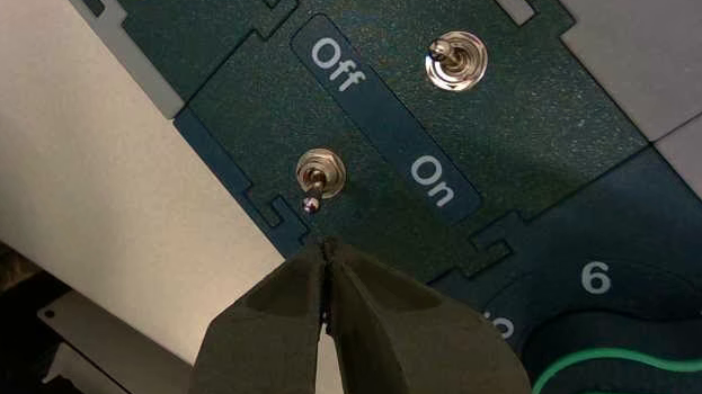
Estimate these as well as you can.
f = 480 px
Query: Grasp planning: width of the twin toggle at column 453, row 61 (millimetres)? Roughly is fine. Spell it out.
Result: Eighteen millimetres.
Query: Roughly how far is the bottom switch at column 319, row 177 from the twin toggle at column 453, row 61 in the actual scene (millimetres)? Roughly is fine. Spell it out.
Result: Fifty-six millimetres.
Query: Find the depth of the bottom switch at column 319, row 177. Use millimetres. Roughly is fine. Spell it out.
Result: One hundred sixty-three millimetres.
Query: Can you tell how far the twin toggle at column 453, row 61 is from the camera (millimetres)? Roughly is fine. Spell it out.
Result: One hundred forty millimetres.
